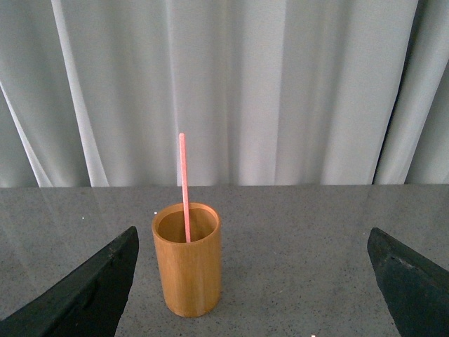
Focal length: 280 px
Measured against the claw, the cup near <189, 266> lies left.
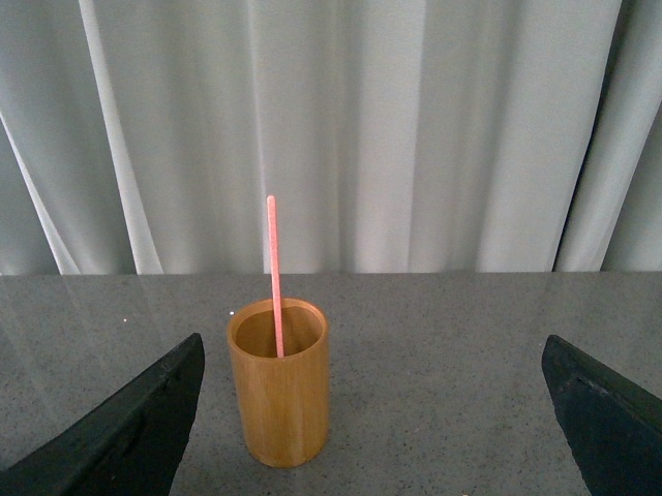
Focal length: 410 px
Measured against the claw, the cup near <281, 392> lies left.
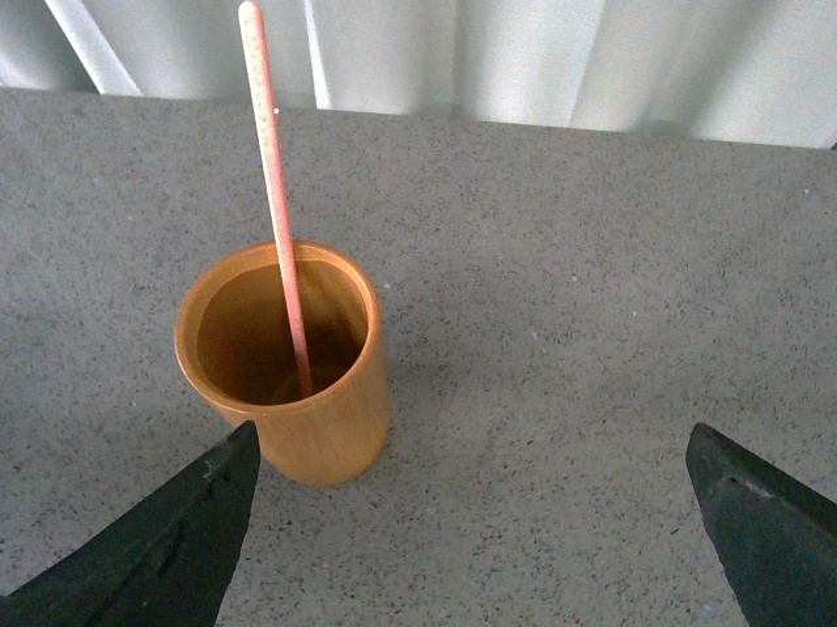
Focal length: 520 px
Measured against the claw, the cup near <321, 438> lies left.
